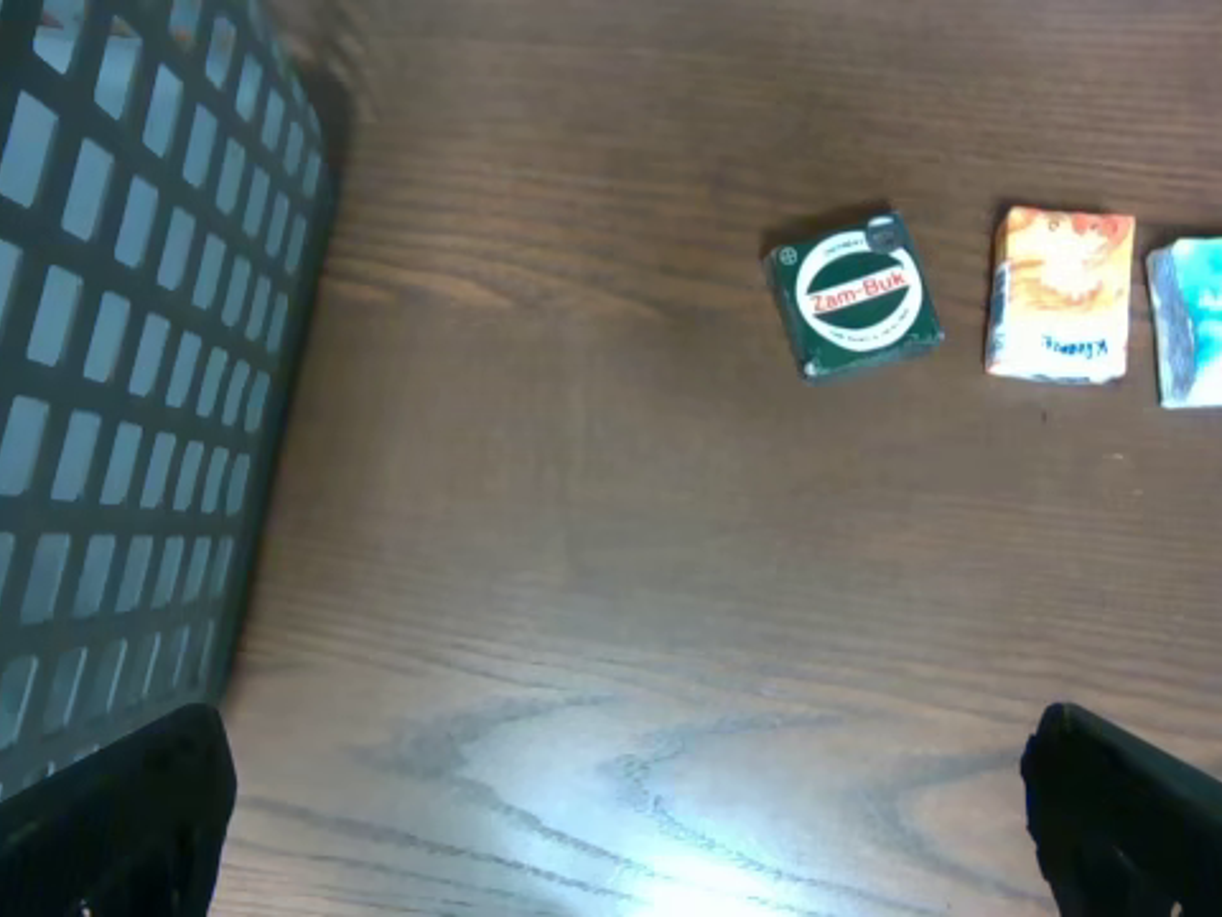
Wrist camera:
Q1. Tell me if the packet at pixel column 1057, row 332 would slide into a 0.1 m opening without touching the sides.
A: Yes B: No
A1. A: Yes

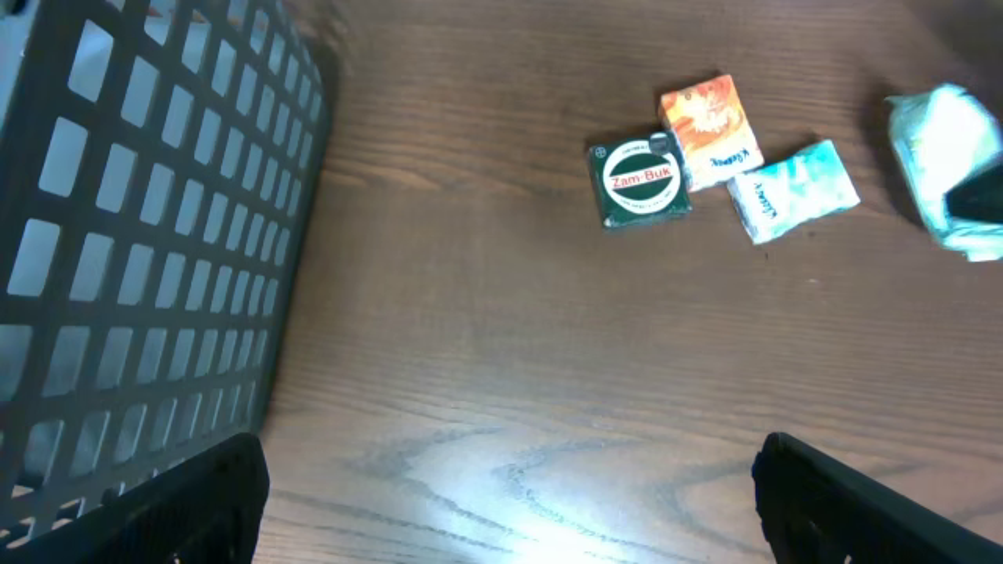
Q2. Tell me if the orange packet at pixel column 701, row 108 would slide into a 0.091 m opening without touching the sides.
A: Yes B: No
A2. A: Yes

